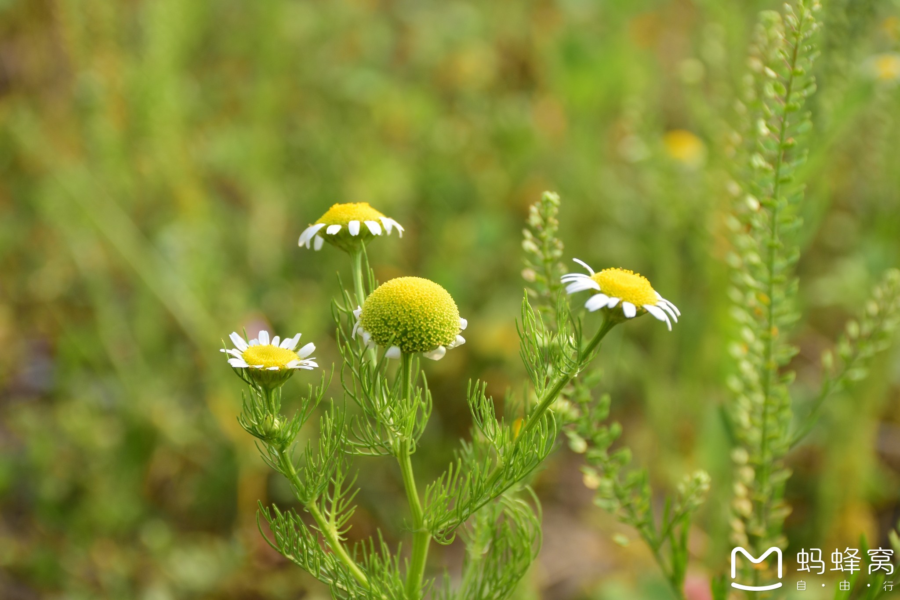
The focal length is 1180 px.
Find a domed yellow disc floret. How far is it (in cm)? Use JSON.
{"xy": [410, 315], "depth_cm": 17.2}
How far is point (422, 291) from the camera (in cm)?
17.6
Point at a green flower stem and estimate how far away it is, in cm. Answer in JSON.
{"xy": [323, 521], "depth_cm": 18.2}
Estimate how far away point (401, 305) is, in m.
0.17
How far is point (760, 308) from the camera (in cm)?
22.6
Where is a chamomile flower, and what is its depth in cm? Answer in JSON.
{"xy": [621, 294], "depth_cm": 17.5}
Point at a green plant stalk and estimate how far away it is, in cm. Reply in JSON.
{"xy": [771, 299], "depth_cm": 21.6}
